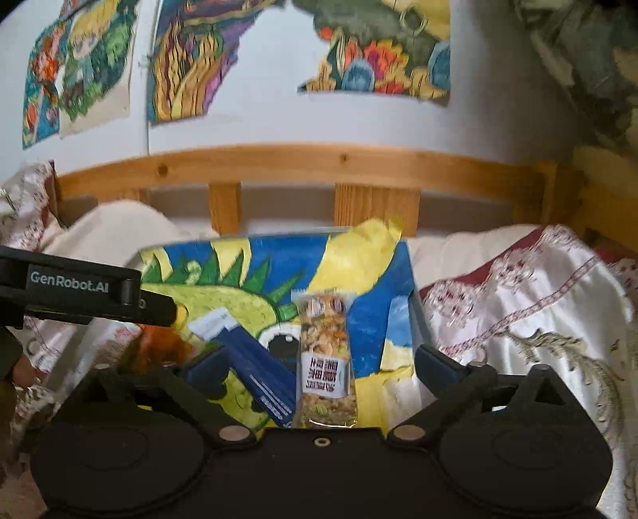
Given the board at column 375, row 319 and the wall at column 271, row 88, return the one farther from the camera.

the wall

What depth does the camera see the spot at pixel column 150, row 84 at? Round it. Don't use digits.

sixteen inches

Quick one: the blue-and-white bar at column 255, row 367 nearer the lens than the spot at pixel column 318, row 189? Return a boolean.

true

So which is further, the nut bar at column 327, row 359 or the wooden headboard rail at column 319, row 164?

the wooden headboard rail

